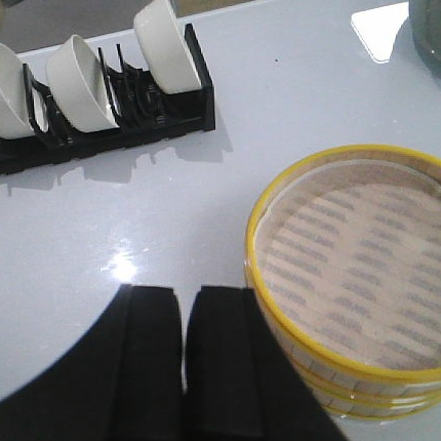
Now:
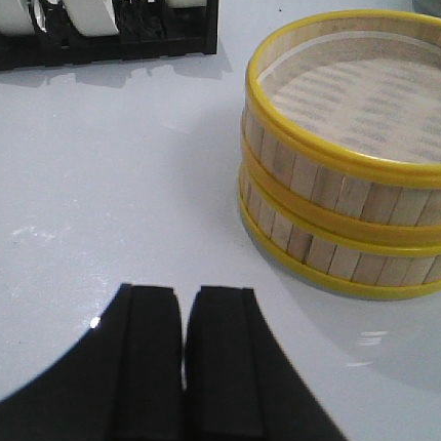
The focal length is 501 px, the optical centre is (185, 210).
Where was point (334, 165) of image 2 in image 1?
[329, 364]
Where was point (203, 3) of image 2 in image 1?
[198, 88]
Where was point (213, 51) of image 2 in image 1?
[212, 127]
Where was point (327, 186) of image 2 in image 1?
[324, 369]
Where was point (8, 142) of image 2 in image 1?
[32, 262]
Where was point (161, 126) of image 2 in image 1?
[170, 229]
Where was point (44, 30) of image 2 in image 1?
[45, 128]
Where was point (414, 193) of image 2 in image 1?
[399, 387]
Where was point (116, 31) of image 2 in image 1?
[116, 124]
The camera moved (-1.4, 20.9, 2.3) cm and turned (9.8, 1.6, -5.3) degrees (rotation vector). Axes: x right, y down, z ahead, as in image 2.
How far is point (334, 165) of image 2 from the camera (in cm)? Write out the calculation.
Match in image 1: (329, 364)
Lens distortion: small
With the camera's turn undone = (329, 364) rotated by (-9.8, -1.6, 5.3) degrees = (304, 476)
Disparity in y = 476 - 165 = 311 px
Pixels from centre = 476 - 210 = 266 px
Depth = (focal length · move down - pixels from centre · move ahead) / disparity = (501 · 20.9 - 266 · 2.3) / 311 = (10470.9 - 611.8) / 311 = 9859.1 / 311 = 31.7 cm
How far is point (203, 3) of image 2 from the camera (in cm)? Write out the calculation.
Match in image 1: (198, 88)
Lens distortion: small
With the camera's turn undone = (198, 88) rotated by (-9.8, -1.6, 5.3) degrees = (191, 177)
Disparity in y = 177 - 3 = 174 px
Pixels from centre = 177 - 210 = -33 px
Depth = (focal length · move down - pixels from centre · move ahead) / disparity = (501 · 20.9 - (-33) · 2.3) / 174 = (10470.9 - (-75.9)) / 174 = 10546.8 / 174 = 60.6 cm
